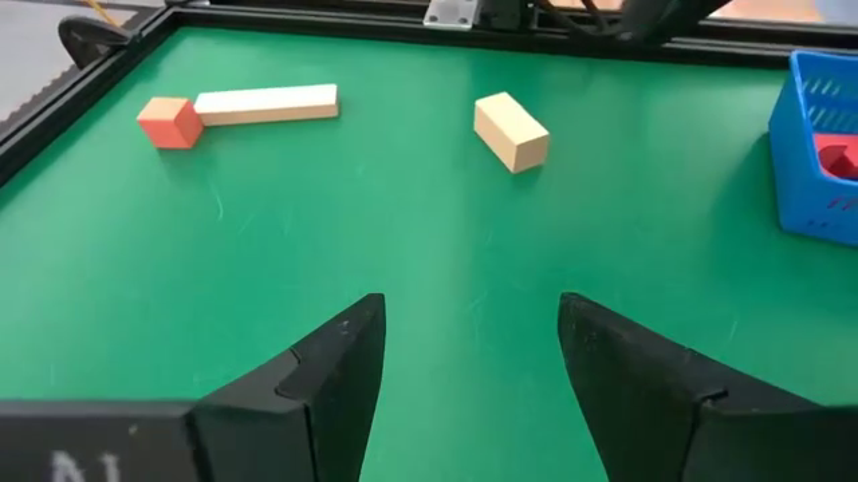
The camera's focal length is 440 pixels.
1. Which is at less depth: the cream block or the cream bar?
cream block
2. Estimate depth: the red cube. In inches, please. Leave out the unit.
13.1
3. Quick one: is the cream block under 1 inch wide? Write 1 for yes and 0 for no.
0
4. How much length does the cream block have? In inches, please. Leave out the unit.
2.8
